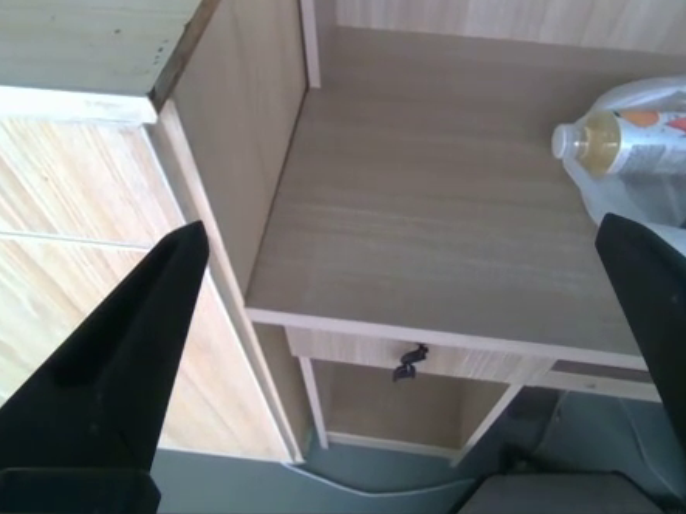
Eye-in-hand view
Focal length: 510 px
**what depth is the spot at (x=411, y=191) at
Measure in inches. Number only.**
22.6

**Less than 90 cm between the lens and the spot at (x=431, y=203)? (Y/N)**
Y

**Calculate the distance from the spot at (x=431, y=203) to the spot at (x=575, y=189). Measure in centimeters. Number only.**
16.8

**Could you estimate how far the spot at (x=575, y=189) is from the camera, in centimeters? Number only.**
57.9

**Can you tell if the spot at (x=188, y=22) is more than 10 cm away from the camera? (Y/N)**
Y

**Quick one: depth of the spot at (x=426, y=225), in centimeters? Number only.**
54.9

